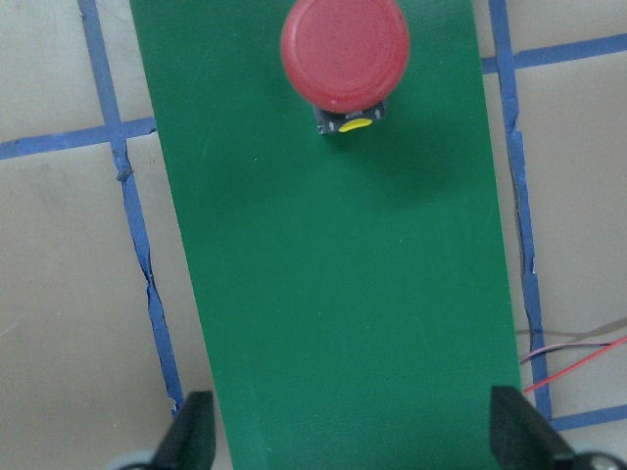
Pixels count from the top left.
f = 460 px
**Is it more than 0.3 m from the camera to the spot at pixel column 512, row 409? (Y/N)**
N.

**By what amount is the spot at pixel column 124, row 336 deeper than the spot at pixel column 380, row 186? Give it in meters. Reply in plain English.**
Roughly 0.081 m.

**Find which of the spot at pixel column 305, row 435 and the spot at pixel column 100, row 39 lies farther from the camera. Reply in plain English.**
Looks like the spot at pixel column 100, row 39.

**What's the camera's distance to the spot at pixel column 343, row 324? Give it in meters. Reply in plain English.**
About 0.223 m from the camera.

